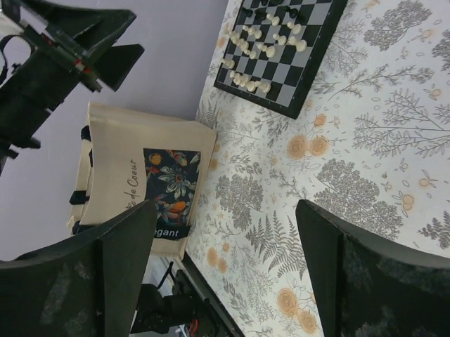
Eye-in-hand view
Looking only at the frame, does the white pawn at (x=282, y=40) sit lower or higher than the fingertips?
higher
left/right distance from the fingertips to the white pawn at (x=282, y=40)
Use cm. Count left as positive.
-9.7
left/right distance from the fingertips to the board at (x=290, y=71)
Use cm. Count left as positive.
-10.5
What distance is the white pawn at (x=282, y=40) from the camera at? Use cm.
46.9
